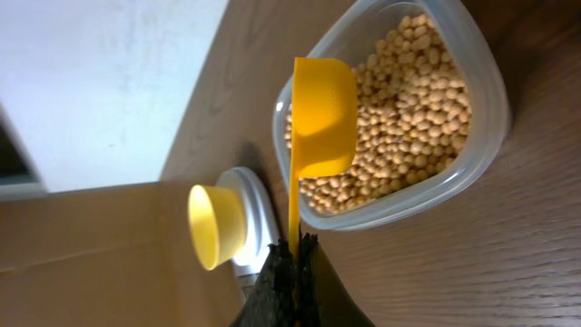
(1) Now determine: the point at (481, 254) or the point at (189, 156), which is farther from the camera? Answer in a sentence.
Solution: The point at (189, 156) lies farther out.
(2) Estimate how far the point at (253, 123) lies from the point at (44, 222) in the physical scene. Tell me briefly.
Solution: roughly 94.2 centimetres
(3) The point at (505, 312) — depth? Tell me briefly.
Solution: Maybe 18.1 centimetres.
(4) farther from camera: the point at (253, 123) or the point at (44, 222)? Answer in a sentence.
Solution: My answer is the point at (44, 222).
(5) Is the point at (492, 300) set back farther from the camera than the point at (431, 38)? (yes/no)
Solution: yes
